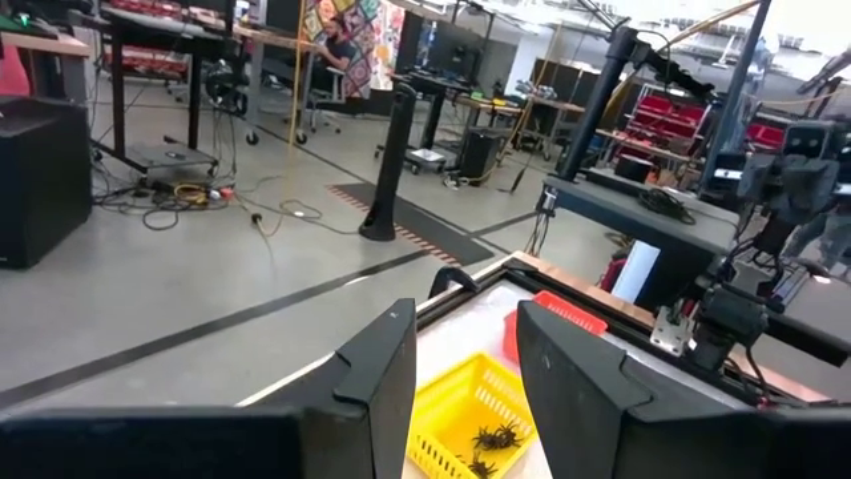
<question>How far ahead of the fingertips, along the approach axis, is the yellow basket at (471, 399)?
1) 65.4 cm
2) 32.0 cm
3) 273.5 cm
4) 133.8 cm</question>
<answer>2</answer>
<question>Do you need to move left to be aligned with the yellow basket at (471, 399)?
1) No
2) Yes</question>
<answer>1</answer>
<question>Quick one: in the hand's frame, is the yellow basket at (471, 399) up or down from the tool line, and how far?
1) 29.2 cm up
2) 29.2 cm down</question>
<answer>2</answer>
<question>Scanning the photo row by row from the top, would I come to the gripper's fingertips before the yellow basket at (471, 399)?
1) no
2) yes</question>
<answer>2</answer>
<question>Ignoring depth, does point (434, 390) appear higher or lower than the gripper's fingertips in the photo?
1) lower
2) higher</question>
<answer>1</answer>
